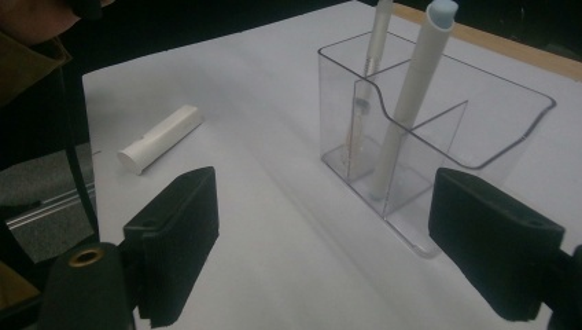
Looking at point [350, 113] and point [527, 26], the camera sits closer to point [350, 113].
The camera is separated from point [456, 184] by 8.4 centimeters.
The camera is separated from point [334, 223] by 22.6 centimeters.
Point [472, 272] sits 8.0 centimeters from the camera.
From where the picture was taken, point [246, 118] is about 32.9 centimeters away.
